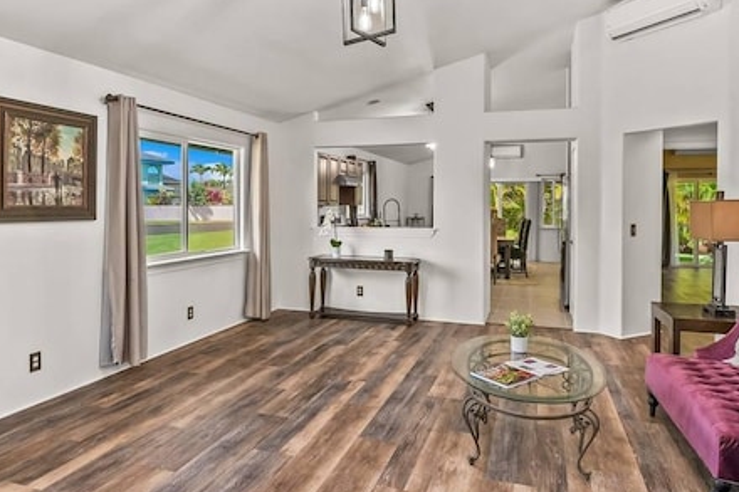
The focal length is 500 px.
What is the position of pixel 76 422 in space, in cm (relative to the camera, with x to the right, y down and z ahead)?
(-179, 106, 320)

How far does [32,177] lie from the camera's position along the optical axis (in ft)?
10.8

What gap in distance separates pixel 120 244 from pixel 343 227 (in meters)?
2.78

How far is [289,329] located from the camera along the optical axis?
5.41 meters

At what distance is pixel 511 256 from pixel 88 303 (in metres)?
7.28

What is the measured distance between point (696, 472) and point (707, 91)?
125 inches

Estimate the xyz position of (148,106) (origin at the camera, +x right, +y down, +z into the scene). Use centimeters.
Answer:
(-188, -120, 419)

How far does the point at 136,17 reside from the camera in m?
3.09

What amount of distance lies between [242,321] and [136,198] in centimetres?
218

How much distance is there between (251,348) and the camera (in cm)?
476

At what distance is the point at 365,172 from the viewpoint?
7.60m

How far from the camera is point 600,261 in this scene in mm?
5191

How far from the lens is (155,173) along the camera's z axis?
14.9ft

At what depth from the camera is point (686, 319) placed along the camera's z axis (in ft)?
11.0

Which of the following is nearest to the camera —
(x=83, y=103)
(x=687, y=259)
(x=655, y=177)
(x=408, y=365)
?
(x=83, y=103)

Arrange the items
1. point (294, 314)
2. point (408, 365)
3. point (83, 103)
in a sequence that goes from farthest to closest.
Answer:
point (294, 314) > point (408, 365) > point (83, 103)

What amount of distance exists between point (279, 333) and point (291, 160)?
7.06ft

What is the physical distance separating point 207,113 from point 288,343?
94.7 inches

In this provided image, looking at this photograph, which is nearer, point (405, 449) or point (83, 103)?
point (405, 449)

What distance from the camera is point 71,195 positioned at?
3.57 m

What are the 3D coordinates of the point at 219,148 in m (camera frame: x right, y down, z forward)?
(-1.62, -1.06, 5.34)

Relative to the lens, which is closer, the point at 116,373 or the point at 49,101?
the point at 49,101
